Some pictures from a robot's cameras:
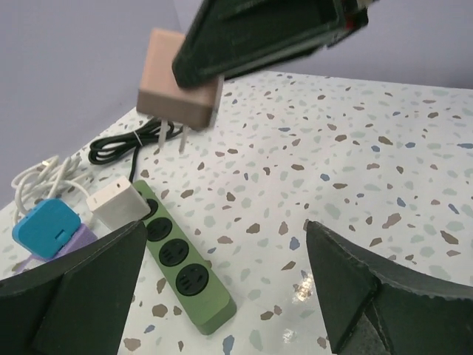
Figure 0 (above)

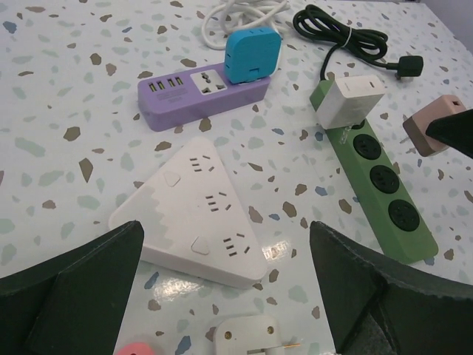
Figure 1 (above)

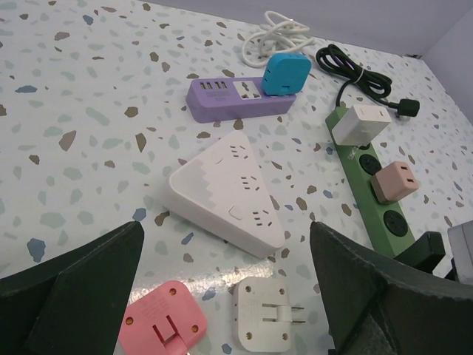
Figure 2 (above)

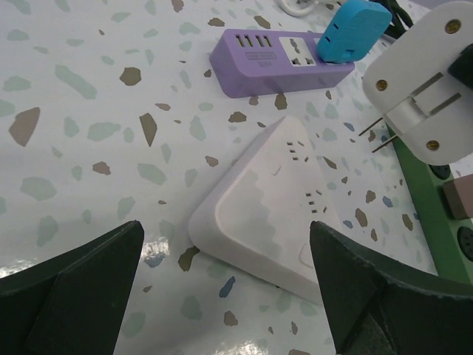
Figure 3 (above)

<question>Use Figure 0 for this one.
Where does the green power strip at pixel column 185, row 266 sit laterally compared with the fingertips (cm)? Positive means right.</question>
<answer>-5.3</answer>
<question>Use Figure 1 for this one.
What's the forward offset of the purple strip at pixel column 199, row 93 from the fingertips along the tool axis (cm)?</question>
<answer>20.4</answer>
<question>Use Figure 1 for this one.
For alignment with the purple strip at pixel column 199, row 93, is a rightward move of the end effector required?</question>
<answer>No</answer>
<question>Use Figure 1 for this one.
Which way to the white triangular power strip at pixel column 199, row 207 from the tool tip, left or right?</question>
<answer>left</answer>
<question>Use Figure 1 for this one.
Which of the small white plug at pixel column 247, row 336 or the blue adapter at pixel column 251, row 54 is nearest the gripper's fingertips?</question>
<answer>small white plug</answer>
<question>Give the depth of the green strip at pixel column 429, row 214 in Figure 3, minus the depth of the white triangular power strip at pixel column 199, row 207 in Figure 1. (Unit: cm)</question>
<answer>6.3</answer>
